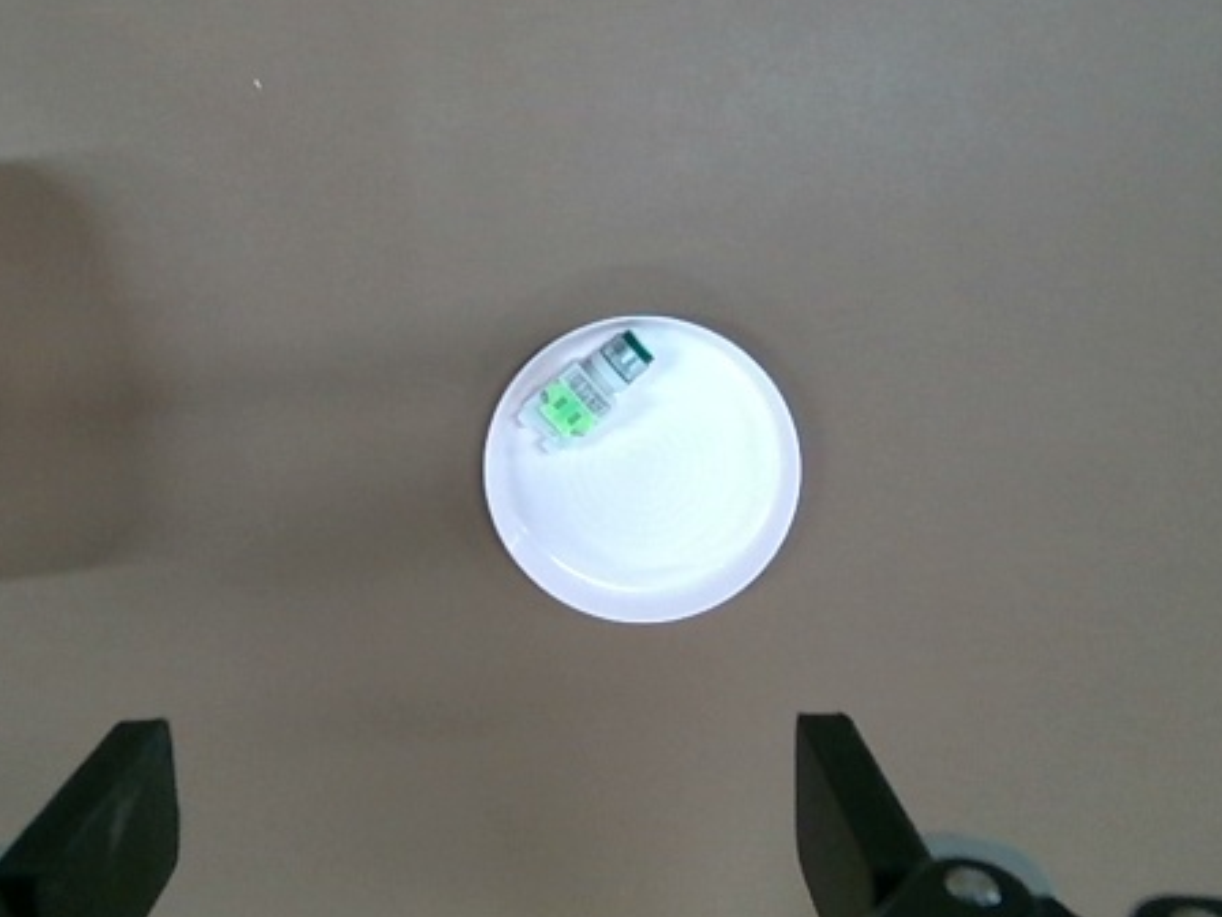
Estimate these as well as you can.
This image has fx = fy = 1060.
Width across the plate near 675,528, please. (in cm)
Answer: It's about 18.6 cm across.
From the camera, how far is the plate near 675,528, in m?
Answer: Roughly 0.636 m from the viewpoint.
